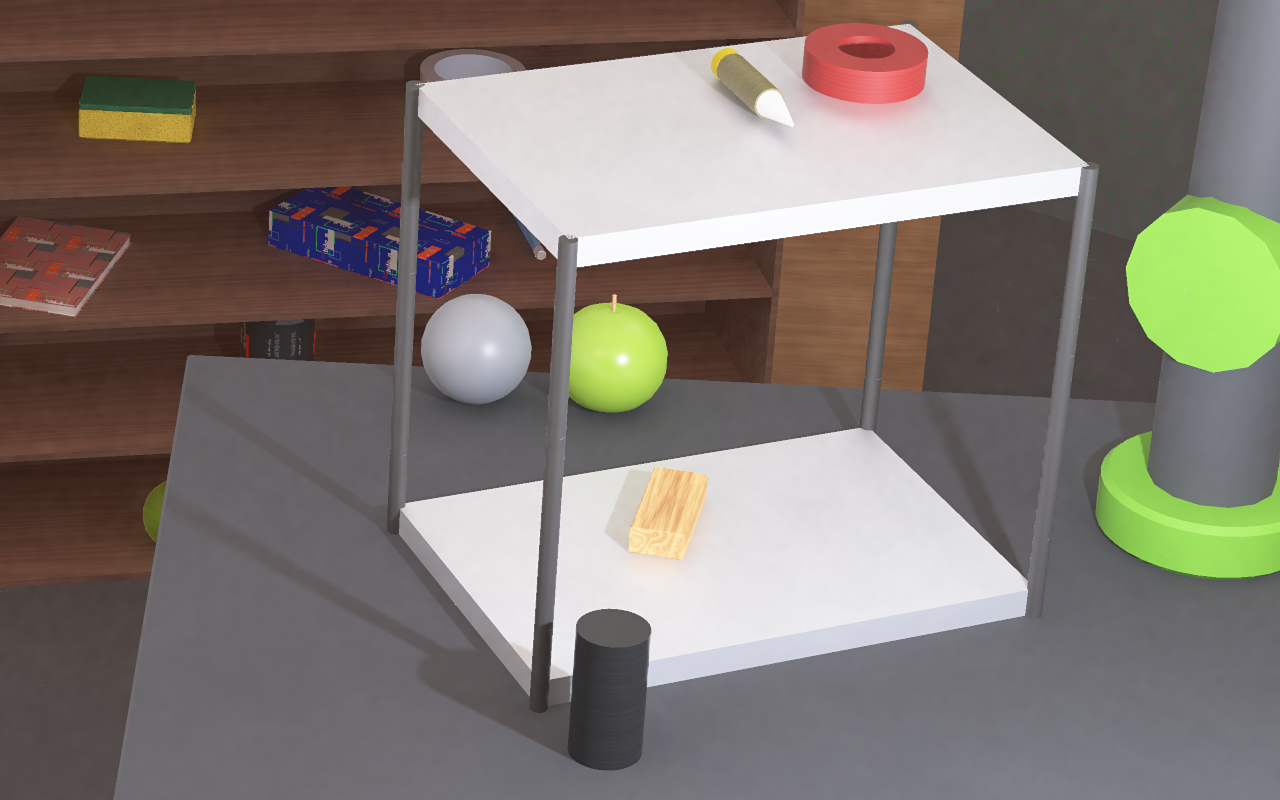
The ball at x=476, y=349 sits 250 cm from the camera.
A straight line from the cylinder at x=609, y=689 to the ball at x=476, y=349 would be 39 cm long.
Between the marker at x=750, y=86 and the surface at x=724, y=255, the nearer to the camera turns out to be the marker at x=750, y=86.
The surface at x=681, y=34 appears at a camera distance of 395 cm.
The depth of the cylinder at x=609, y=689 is 217 cm.
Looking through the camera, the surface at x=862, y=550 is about 238 cm away.
